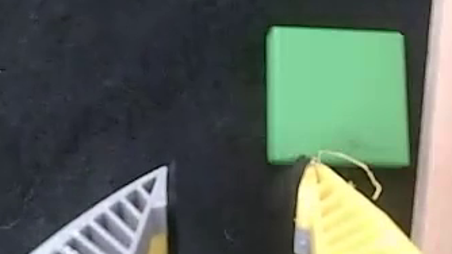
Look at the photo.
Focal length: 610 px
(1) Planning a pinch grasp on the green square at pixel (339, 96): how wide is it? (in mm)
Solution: ~35 mm.
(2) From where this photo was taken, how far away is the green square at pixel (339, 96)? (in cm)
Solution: ~15.5 cm.
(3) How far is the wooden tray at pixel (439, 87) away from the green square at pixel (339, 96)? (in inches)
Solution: ~1.0 in.
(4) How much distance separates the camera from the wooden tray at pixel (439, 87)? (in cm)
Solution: ~15.8 cm.
